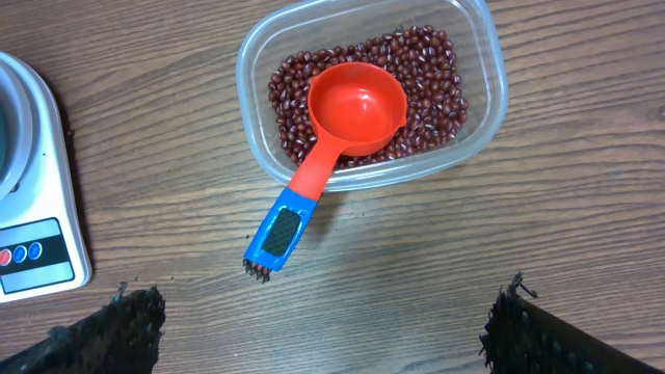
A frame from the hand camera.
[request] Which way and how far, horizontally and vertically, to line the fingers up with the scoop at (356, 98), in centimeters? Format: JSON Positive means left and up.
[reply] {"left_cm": -1.9, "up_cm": 2.7}
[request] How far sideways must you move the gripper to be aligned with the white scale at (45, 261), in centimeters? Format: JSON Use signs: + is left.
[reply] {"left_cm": 24.0}
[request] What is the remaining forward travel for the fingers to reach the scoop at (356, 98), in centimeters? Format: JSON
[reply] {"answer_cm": 17.5}
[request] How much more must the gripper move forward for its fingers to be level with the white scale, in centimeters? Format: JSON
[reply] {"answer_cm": 15.6}
